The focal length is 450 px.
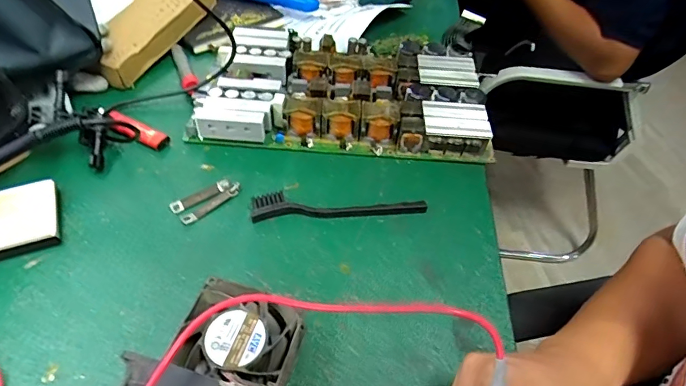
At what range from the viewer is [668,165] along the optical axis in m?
1.538

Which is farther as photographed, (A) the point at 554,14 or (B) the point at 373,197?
(A) the point at 554,14

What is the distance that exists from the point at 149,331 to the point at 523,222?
1290 millimetres

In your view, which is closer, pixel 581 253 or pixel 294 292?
pixel 294 292

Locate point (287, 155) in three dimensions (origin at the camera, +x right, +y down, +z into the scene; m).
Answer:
(-0.060, -0.040, 0.488)

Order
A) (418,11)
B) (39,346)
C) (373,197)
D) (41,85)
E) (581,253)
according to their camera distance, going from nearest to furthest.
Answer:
(39,346), (373,197), (41,85), (418,11), (581,253)

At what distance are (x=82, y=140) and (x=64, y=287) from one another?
0.159 m

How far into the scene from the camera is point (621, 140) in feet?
3.432

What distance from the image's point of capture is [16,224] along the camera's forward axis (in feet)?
1.289

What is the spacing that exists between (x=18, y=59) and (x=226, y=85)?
8.15 inches

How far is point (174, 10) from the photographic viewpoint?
58.7 cm

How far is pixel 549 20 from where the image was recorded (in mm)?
887

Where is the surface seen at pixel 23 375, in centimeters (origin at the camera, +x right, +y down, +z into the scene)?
(-23.0, 13.1, 32.7)

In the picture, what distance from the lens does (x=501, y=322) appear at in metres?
0.376

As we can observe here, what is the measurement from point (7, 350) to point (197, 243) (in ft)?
0.512

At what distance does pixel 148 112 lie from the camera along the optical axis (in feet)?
1.755

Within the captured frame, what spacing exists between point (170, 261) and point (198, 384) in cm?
16.5

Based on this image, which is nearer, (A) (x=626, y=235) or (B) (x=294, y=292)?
(B) (x=294, y=292)

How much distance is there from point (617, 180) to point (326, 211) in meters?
1.470

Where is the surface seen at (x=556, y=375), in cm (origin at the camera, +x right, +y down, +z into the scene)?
(13.0, 11.1, 27.6)

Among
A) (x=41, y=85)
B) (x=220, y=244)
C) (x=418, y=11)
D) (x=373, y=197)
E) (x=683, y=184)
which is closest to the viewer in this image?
(x=220, y=244)

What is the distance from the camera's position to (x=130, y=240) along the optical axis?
406 millimetres

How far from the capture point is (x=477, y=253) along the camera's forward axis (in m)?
0.419
